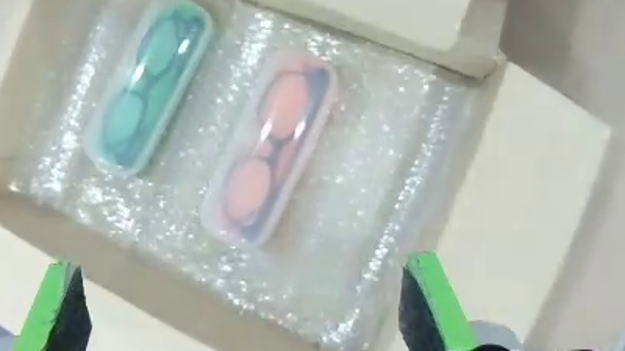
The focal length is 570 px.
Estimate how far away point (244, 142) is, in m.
0.473
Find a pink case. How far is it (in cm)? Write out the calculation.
Location: (272, 144)
Opposite edges: (228, 239), (311, 56)
Apparent span = √((311 − 228)² + (239 − 56)²) = 201 px
Physical span ≈ 16.8 cm
Distance = focal length × physical span ÷ apparent span = 570 × 16.8 ÷ 201 = 47.6 cm
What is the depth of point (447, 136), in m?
0.424
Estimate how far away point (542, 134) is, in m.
0.322
